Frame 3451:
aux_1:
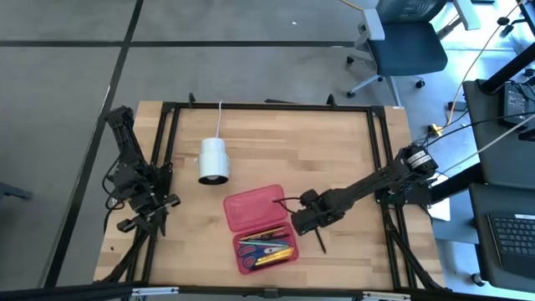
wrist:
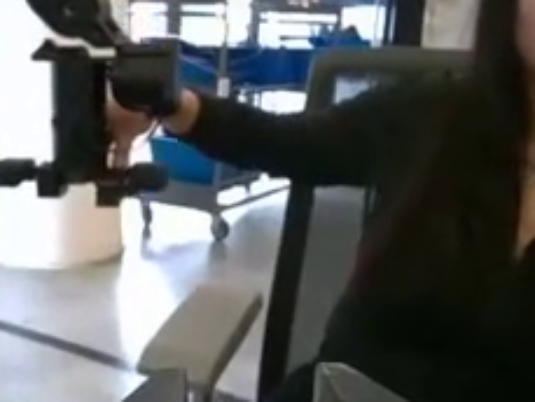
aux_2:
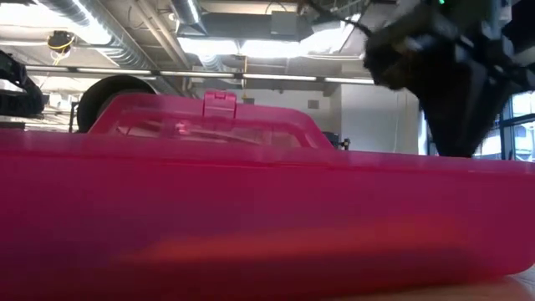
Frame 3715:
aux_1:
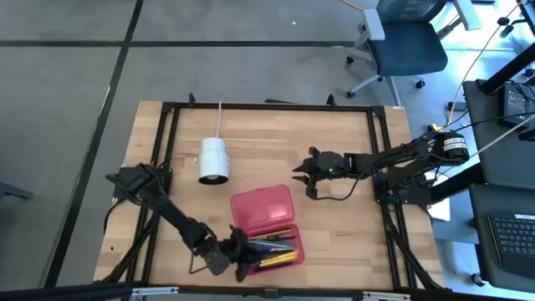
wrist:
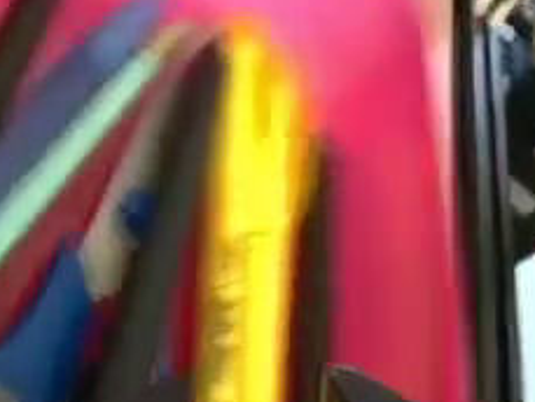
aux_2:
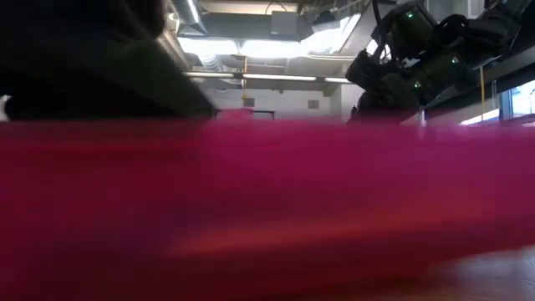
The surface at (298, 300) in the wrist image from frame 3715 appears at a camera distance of 0.6 feet.
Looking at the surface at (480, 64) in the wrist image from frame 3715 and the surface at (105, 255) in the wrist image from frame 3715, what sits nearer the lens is the surface at (105, 255) in the wrist image from frame 3715.
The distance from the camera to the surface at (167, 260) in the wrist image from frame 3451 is 13.0 feet.
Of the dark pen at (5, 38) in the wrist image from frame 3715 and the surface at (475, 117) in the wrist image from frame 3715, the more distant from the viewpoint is the surface at (475, 117) in the wrist image from frame 3715.
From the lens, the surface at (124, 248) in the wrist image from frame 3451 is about 13.2 feet away.
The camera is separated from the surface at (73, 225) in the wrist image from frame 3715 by 0.5 feet.
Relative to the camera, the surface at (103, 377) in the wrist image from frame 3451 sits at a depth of 8.3 feet.
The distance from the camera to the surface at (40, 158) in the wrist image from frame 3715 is 0.5 feet.
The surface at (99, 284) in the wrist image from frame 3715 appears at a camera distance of 0.5 feet.
